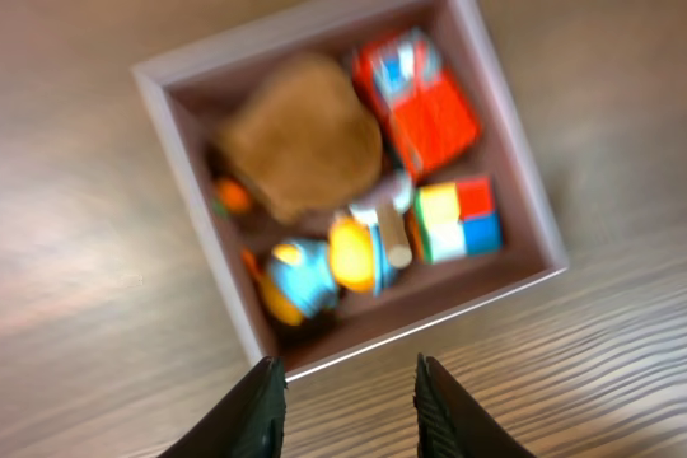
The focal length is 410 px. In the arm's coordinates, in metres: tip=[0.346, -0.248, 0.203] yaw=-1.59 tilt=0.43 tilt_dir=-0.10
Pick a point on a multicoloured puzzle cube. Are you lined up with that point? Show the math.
Multicoloured puzzle cube: at (456, 222)
Spot straight below the gripper: (341, 276)
Offset right in the picture ≈ 0.069 m
Offset up in the picture ≈ 0.035 m
Picture right, in the arm's axes = (cos(yaw), sin(yaw)) = (cos(-1.59), sin(-1.59)) = (-0.019, -1.000)
Picture up, in the arm's axes = (-sin(yaw), cos(yaw)) = (1.000, -0.019)
Move = offset right · picture right + offset up · picture up = 0.069 · (-0.019, -1.000) + 0.035 · (1.000, -0.019) = (0.034, -0.070) m
Target = tip + move = (0.346, -0.248) + (0.034, -0.070) = (0.380, -0.318) m
Length of the move = √(0.034² + (-0.070)²) = 0.078 m
Lined up (within 0.02 m)? 0.078 ≥ 0.02, so no
